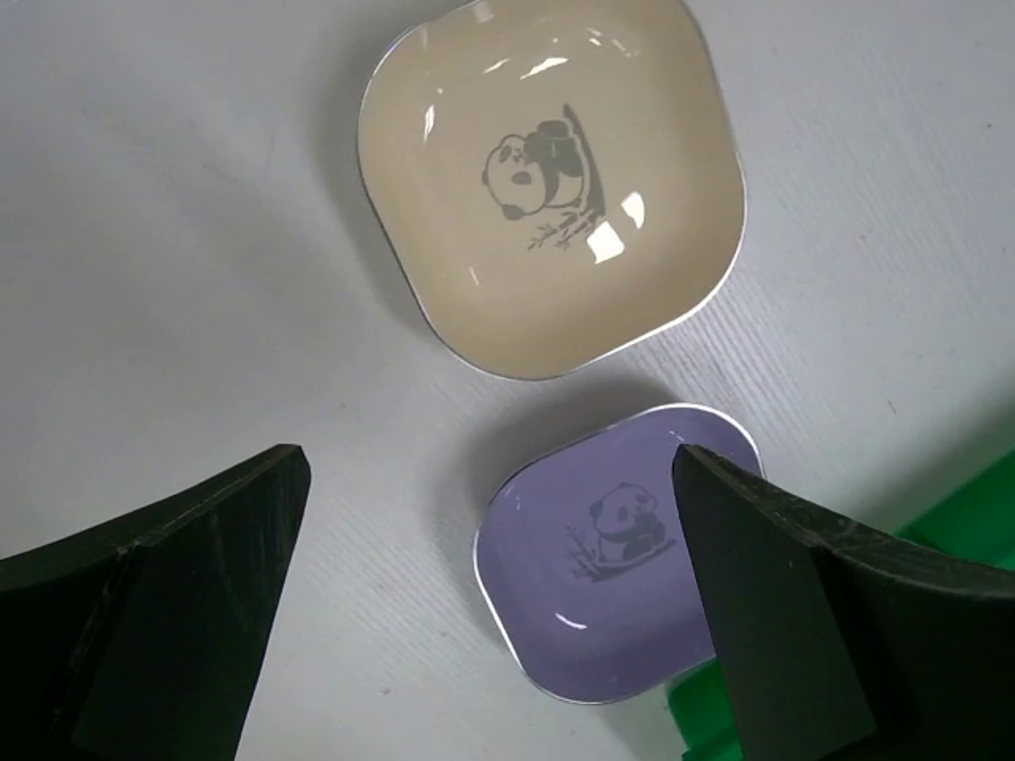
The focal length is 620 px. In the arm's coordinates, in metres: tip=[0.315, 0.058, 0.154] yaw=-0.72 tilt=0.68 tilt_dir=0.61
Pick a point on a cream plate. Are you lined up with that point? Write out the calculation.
Cream plate: pixel (551, 167)
Where the gripper would land if lowered vertically: (441, 355)
Gap right in the picture ≈ 0.050 m
Gap up in the picture ≈ 0.082 m
Picture right, in the arm's axes = (cos(yaw), sin(yaw)) = (cos(-0.72), sin(-0.72)) = (0.752, -0.659)
Picture up, in the arm's axes = (-sin(yaw), cos(yaw)) = (0.659, 0.752)
Move = gap right * picture right + gap up * picture up = 0.050 * (0.752, -0.659) + 0.082 * (0.659, 0.752) = (0.092, 0.029) m
Goal = tip + move = (0.315, 0.058) + (0.092, 0.029) = (0.407, 0.087) m
Distance to move = sqrt(0.092^2 + 0.029^2) = 0.096 m
Lined up (within 0.02 m)? 0.096 >= 0.02, so no
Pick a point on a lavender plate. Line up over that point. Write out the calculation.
Lavender plate: pixel (582, 563)
Where the gripper would land if lowered vertically: (441, 355)
Gap right in the picture ≈ 0.069 m
Gap up in the picture ≈ -0.114 m
Picture right, in the arm's axes = (cos(yaw), sin(yaw)) = (cos(-0.72), sin(-0.72)) = (0.752, -0.659)
Picture up, in the arm's axes = (-sin(yaw), cos(yaw)) = (0.659, 0.752)
Move = gap right * picture right + gap up * picture up = 0.069 * (0.752, -0.659) + (-0.114) * (0.659, 0.752) = (-0.023, -0.131) m
Goal = tip + move = (0.315, 0.058) + (-0.023, -0.131) = (0.292, -0.073) m
Distance to move = sqrt((-0.023)^2 + (-0.131)^2) = 0.133 m
Lined up before the move (within 0.02 m)? 0.133 >= 0.02, so no
